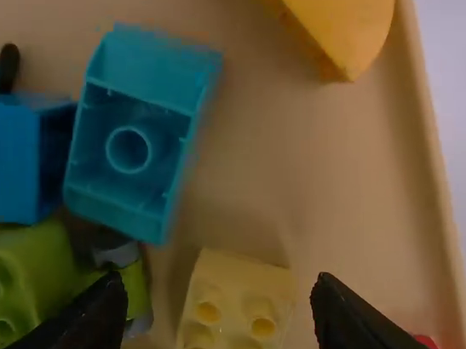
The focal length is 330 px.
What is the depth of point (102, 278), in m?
0.085
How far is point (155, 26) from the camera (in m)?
0.102
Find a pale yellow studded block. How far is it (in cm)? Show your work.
Pixel: (230, 317)
Edges: (184, 307), (282, 331)
Size in pixels = √((282 - 184)² + (331 - 307)²) = 101 px
Physical size ≈ 3.0 cm
Distance = focal length × physical size / size in pixels = 330 × 3.0 / 101 = 9.8 cm
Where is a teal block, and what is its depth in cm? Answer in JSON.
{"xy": [136, 129], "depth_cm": 8.9}
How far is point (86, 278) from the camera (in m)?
0.104
